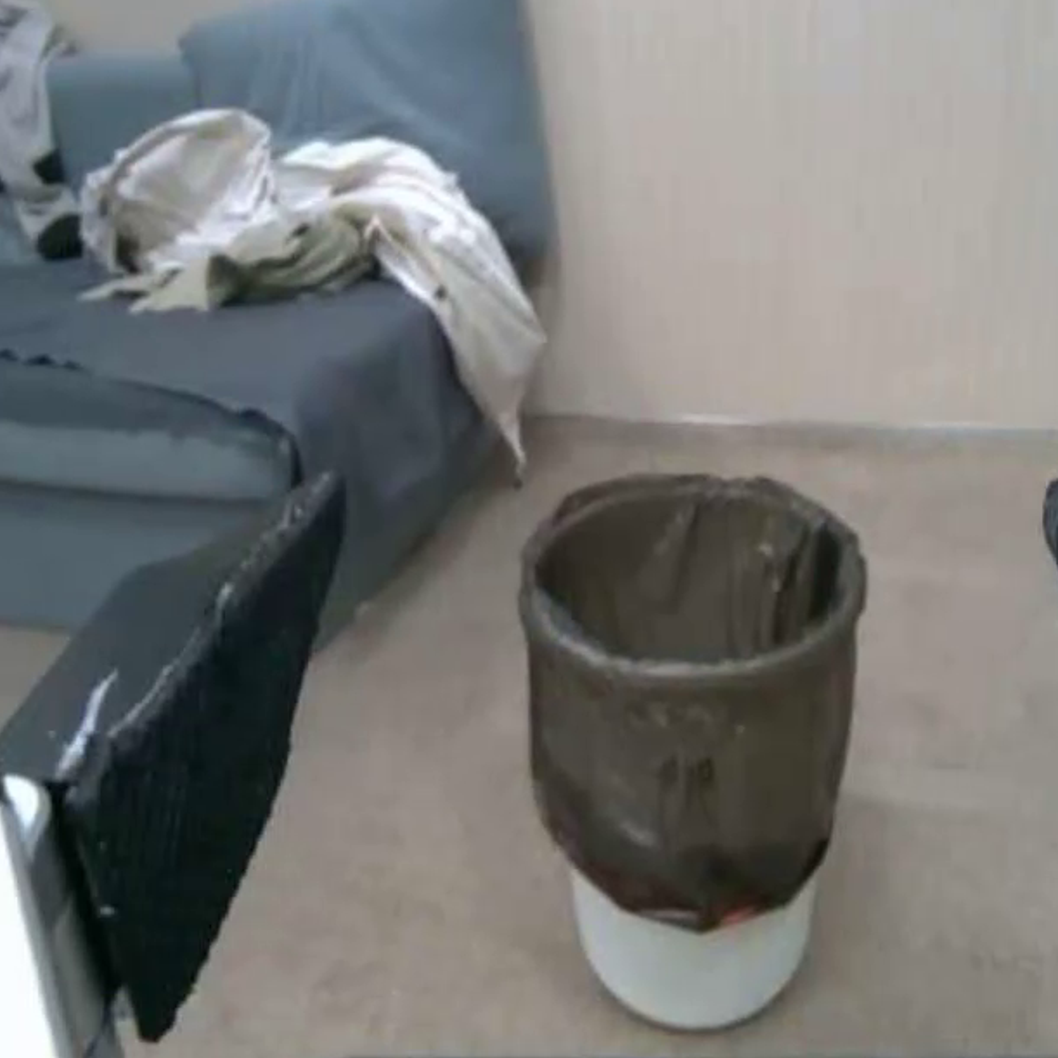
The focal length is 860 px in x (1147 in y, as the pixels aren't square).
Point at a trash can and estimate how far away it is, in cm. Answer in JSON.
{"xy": [688, 605], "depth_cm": 75.9}
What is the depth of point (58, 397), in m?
1.009
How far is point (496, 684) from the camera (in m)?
1.008
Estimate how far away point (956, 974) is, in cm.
66.3
